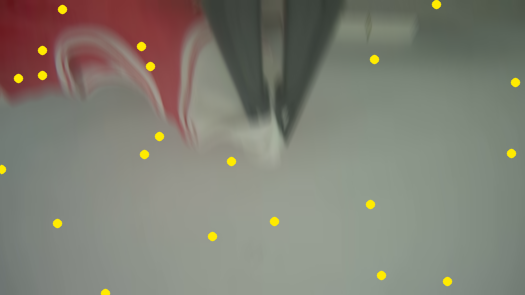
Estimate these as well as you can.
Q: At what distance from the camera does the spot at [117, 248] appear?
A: Looks like 24.1cm.
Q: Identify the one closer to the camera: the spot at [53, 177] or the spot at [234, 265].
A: It's the spot at [234, 265].
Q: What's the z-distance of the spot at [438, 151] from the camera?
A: Somewhere near 28.3cm.
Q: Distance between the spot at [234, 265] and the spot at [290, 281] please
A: Straight line: 6.5cm.
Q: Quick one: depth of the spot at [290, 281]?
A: The camera is 21.8cm from the spot at [290, 281].
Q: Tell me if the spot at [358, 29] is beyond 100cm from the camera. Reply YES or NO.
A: NO.
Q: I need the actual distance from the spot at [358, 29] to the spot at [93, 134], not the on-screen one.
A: About 53.6cm.
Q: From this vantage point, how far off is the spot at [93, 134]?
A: It's 32.3cm away.
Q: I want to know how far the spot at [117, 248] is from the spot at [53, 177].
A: Close to 17.0cm.
